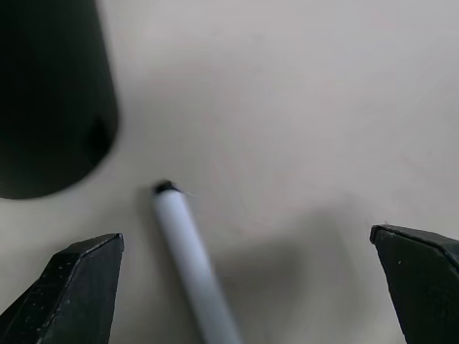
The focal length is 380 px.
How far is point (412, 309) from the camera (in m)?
0.086
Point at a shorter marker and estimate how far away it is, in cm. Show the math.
Location: (204, 301)
Endpoints: (188, 302), (221, 289)
Size in the image = √((221 − 188)² + (302 − 289)²) = 35 px
Physical size ≈ 1.1 cm
Distance = focal length × physical size ÷ size in the image = 380 × 1.1 ÷ 35 = 11.9 cm
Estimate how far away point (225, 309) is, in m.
0.116
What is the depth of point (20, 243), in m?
0.120
